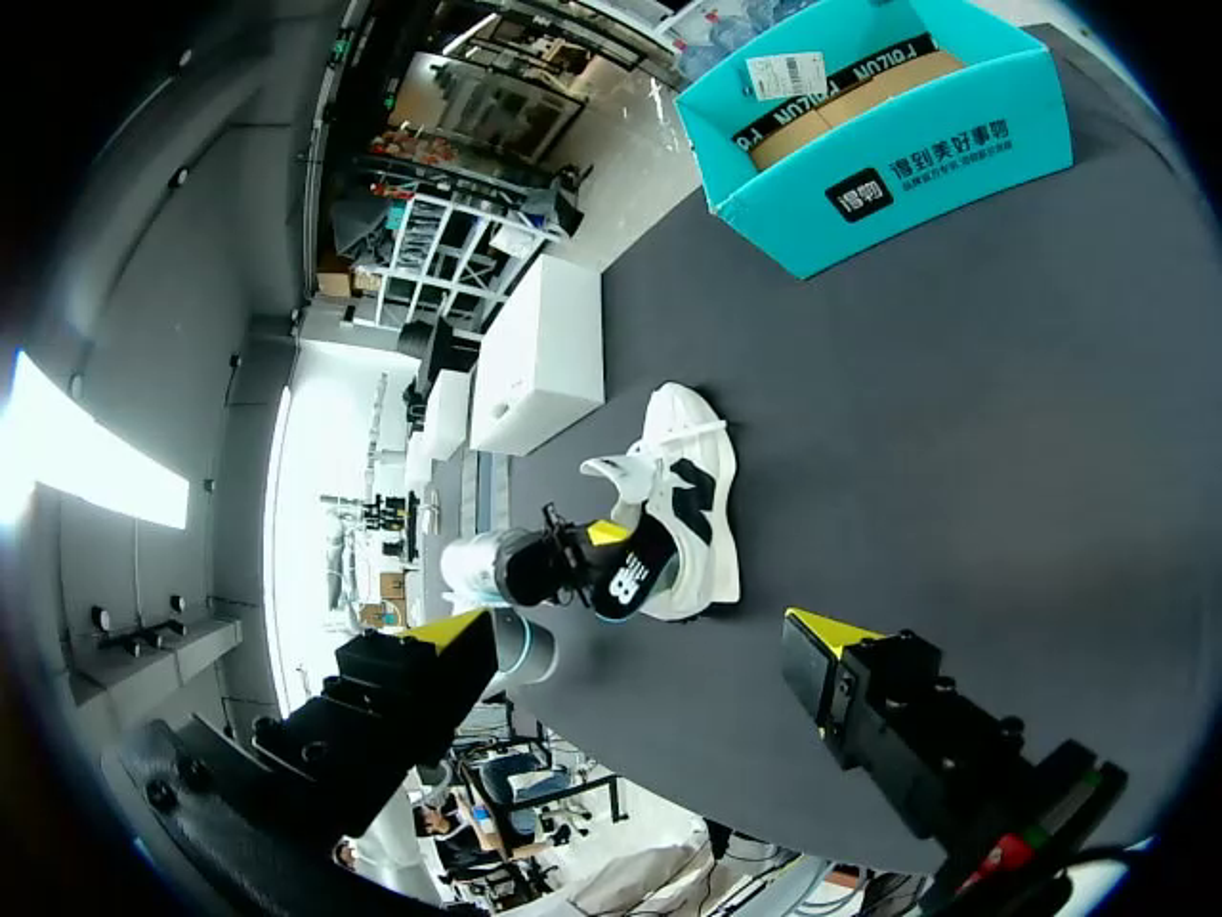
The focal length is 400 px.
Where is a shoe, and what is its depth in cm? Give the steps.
Position in the image: (680, 457)
Edge pixels: (644, 424), (717, 600)
Apparent span = √((717 − 644)² + (600 − 424)²) = 191 px
Physical span ≈ 23.2 cm
Distance from the camera = focal length × physical span ÷ apparent span = 400 × 23.2 ÷ 191 = 48.6 cm
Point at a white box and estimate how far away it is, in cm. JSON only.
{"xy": [541, 352], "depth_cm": 63.3}
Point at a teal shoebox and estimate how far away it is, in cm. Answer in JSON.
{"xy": [825, 224], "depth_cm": 30.9}
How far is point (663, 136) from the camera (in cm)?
209.3
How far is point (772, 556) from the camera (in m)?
0.412
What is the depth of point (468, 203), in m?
2.604
